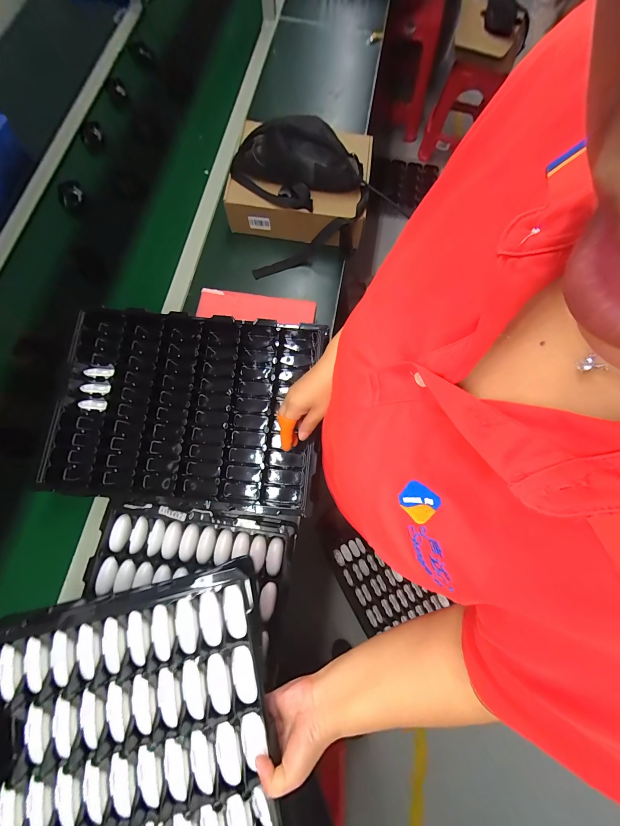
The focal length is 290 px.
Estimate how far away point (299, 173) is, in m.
0.60
